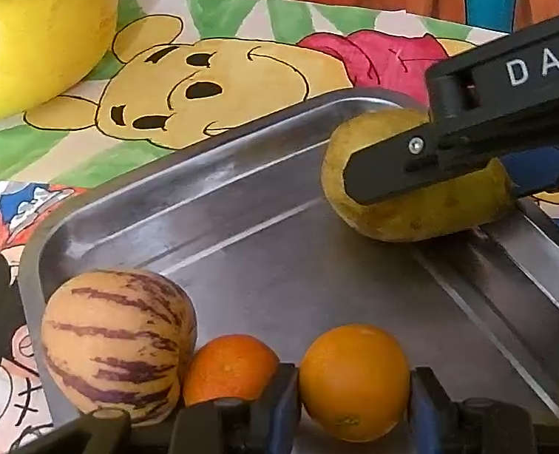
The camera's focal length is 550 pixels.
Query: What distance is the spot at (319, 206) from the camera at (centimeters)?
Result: Approximately 24.0 centimeters.
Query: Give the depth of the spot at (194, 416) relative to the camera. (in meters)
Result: That's 0.098 meters.
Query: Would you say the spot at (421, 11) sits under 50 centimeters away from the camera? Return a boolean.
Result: false
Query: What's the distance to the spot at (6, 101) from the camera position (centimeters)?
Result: 30.0 centimeters or so.
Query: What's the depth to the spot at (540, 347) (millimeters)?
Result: The spot at (540, 347) sits about 183 millimeters away.
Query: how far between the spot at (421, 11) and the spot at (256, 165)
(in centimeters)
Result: About 48.2 centimeters, straight-line.
